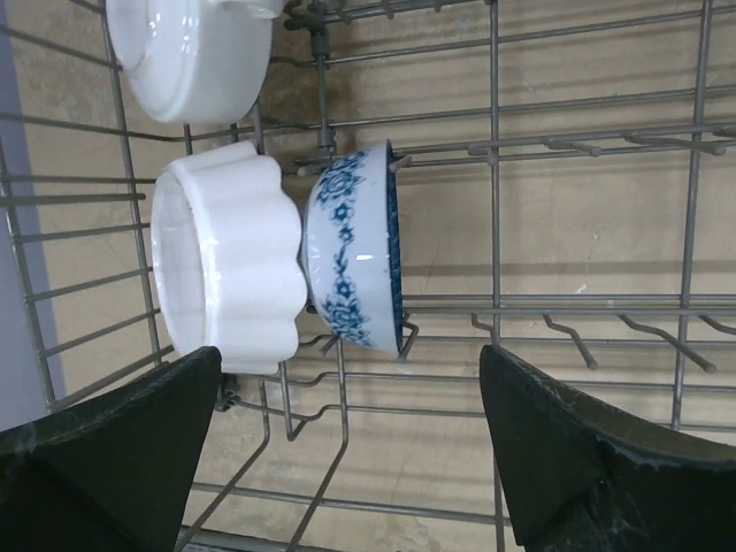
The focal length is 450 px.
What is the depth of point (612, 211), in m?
0.29
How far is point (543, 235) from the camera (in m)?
0.31
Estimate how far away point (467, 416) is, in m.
0.34
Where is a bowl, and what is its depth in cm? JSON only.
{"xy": [351, 255], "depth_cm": 19.9}
